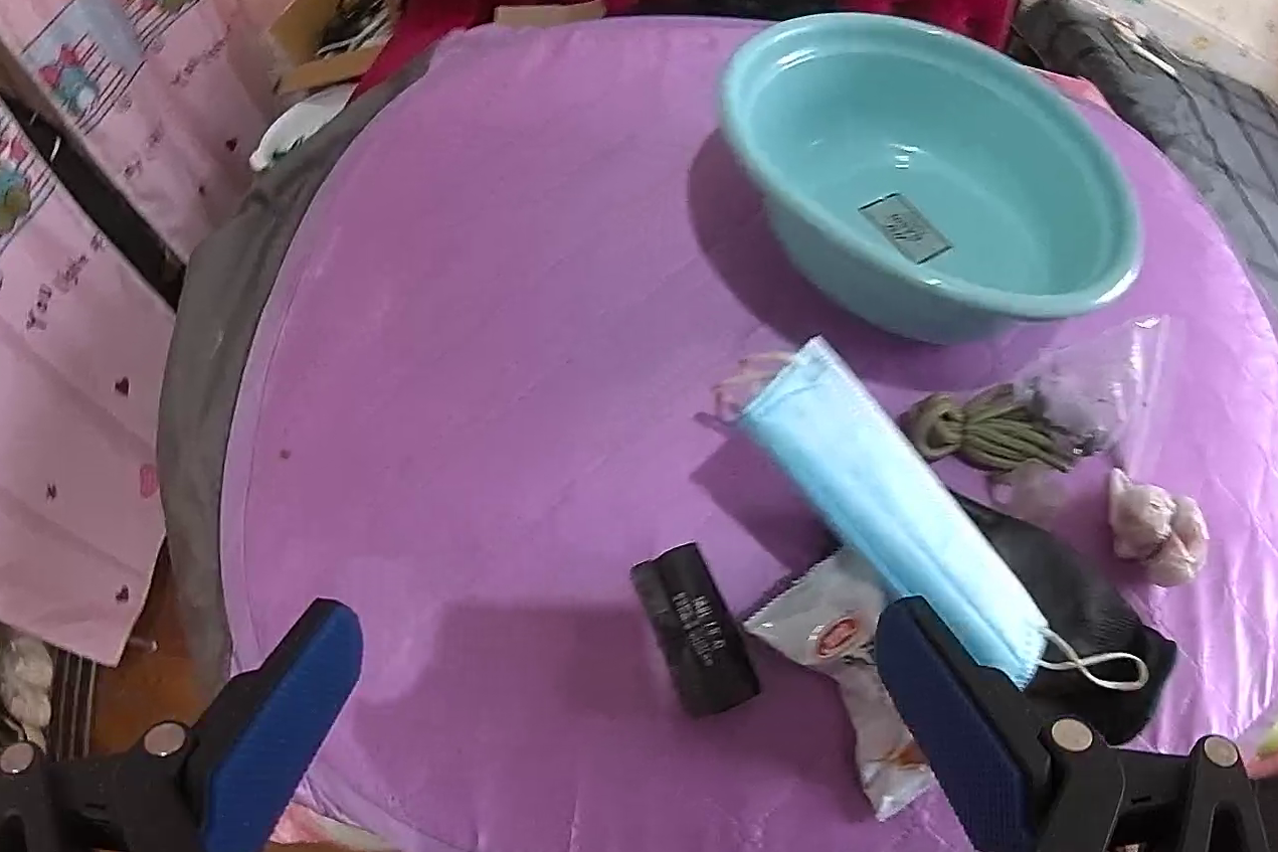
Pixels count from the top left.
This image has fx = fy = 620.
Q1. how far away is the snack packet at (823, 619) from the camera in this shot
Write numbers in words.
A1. twenty-four centimetres

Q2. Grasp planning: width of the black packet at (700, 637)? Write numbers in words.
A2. three centimetres

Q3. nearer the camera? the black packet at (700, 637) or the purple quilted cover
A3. the black packet

